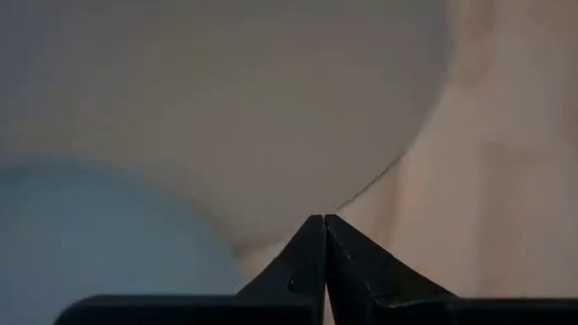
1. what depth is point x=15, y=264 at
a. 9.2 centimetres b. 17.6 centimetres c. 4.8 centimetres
b
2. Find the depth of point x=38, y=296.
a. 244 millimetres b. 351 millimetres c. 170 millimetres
c
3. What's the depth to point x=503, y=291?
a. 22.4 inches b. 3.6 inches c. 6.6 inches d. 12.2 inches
c
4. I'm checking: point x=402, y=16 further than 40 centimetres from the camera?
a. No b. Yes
a
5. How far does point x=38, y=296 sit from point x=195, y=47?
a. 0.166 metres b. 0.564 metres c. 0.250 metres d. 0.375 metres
a
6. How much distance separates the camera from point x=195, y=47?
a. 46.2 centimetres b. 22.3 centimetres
b
